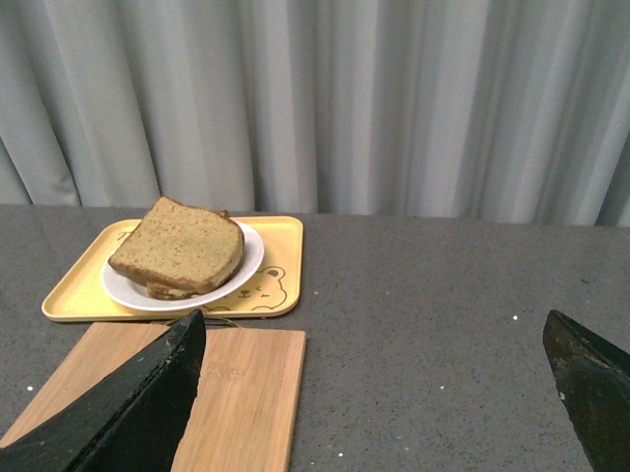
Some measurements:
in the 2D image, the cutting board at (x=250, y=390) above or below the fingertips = below
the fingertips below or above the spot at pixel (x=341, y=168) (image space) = below
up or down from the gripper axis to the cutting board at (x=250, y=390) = down
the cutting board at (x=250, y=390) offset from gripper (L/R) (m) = 0.084 to the left
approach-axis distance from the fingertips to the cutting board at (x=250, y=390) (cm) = 17.6
